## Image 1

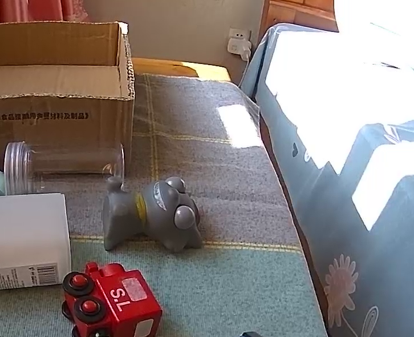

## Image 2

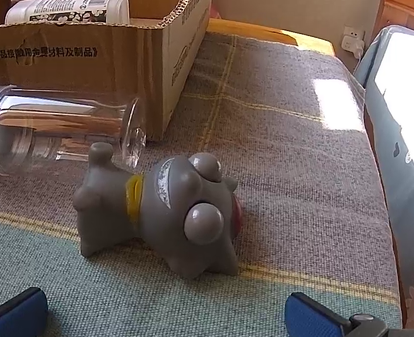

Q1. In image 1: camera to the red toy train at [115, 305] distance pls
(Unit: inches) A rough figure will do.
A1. 9

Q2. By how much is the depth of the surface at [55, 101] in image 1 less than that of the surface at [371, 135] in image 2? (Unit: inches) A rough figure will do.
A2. 29

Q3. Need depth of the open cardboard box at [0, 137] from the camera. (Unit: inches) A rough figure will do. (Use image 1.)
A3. 12

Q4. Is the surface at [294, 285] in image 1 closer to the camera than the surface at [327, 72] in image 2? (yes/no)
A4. yes

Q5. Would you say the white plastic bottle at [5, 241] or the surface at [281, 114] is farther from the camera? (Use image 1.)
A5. surface at [281, 114]

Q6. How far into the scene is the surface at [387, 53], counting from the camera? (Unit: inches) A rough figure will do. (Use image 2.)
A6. 41

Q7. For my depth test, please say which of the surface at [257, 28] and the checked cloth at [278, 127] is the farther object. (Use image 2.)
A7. surface at [257, 28]

